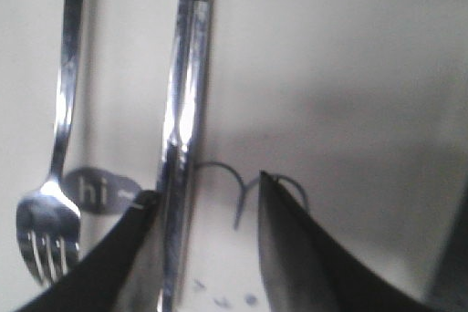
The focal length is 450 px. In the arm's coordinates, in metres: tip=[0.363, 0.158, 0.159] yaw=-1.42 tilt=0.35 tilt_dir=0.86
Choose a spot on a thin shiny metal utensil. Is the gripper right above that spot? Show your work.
Thin shiny metal utensil: at (187, 73)
Going straight down, the gripper lands at: (241, 180)
Offset right in the picture ≈ -0.017 m
Offset up in the picture ≈ 0.038 m
Picture right, in the arm's axes = (cos(yaw), sin(yaw)) = (cos(-1.42), sin(-1.42)) = (0.150, -0.989)
Picture up, in the arm's axes = (-sin(yaw), cos(yaw)) = (0.989, 0.150)
Move = offset right × picture right + offset up × picture up = -0.017 × (0.150, -0.989) + 0.038 × (0.989, 0.150) = (0.035, 0.023) m
New position = tip + move = (0.363, 0.158) + (0.035, 0.023) = (0.398, 0.181) m
Distance to move = √(0.035² + 0.023²) = 0.042 m
Lined up (within 0.02 m)? 0.042 ≥ 0.02, so no
